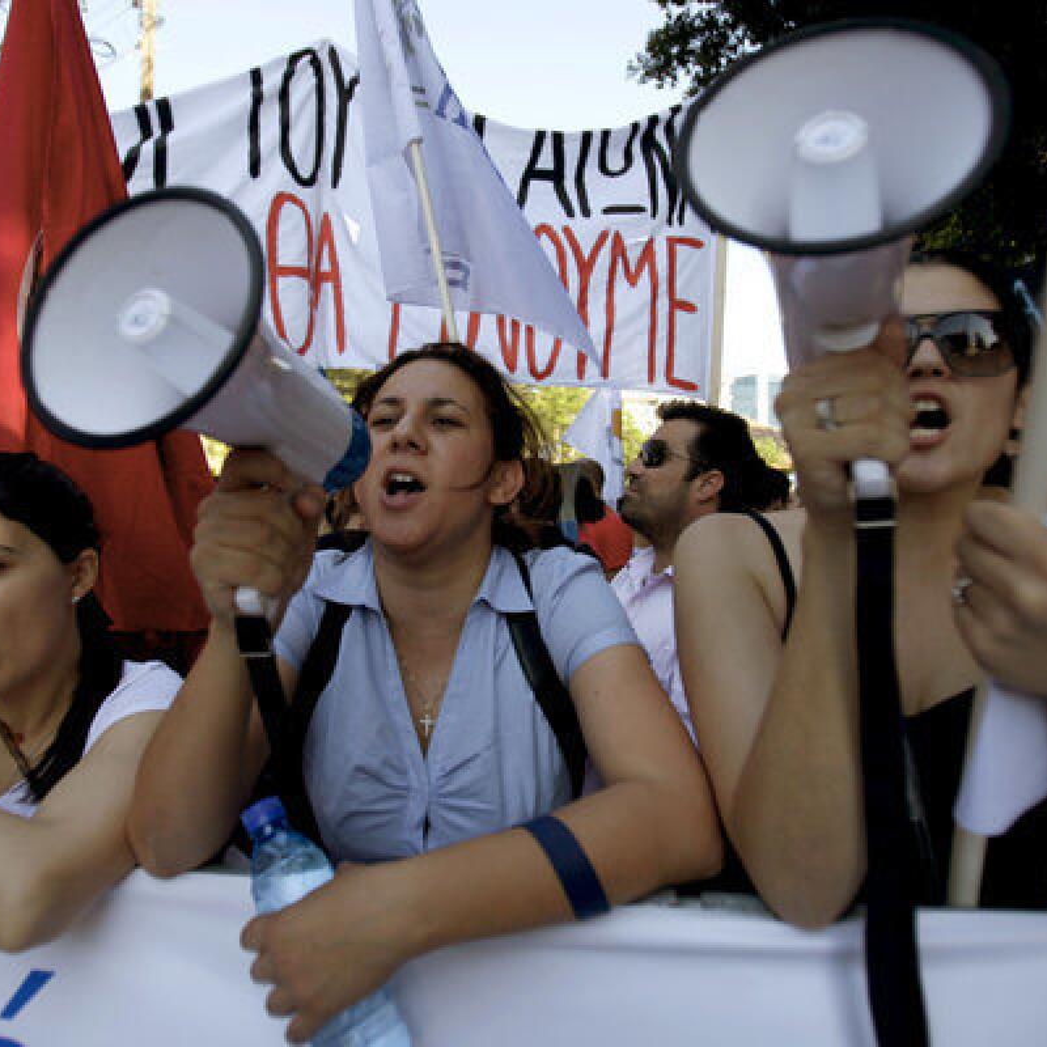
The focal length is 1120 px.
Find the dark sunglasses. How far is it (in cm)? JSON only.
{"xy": [962, 343], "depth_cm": 105.1}
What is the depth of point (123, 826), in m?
0.999
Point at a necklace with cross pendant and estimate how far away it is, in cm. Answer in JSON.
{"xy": [423, 702], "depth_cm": 123.1}
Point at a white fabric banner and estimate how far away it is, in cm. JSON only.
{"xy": [297, 220], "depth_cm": 287.6}
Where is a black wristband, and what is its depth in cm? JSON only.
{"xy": [569, 867], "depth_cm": 88.7}
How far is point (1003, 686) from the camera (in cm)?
77.7
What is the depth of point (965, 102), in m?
0.662
